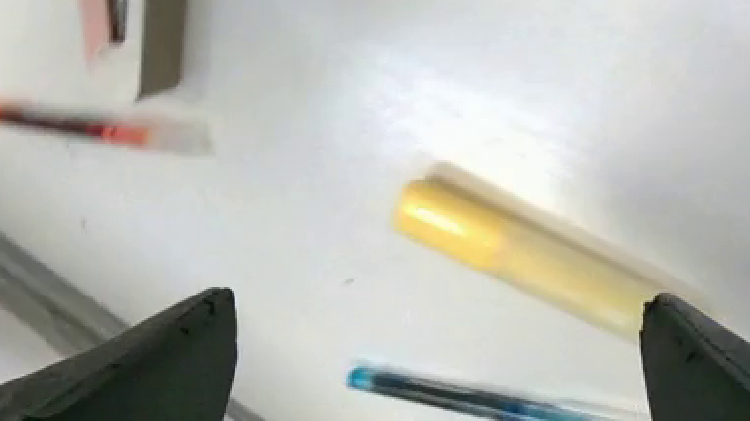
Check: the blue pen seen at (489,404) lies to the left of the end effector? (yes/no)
no

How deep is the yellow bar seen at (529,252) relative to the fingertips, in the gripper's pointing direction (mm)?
91

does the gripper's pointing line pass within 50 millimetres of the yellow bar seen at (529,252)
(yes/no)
no

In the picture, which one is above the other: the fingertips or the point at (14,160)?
the point at (14,160)

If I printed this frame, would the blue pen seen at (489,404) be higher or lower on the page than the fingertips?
lower

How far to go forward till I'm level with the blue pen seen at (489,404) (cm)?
6.8

